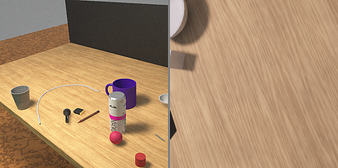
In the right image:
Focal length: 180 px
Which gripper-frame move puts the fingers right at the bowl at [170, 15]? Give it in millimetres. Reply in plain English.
To get to the bowl at [170, 15]: 160 millimeters left, 26 millimeters up and 219 millimeters forward.
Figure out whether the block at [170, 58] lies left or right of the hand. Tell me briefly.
Left, no doubt.
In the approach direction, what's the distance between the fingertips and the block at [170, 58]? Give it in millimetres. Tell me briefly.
Looks like 164 millimeters.
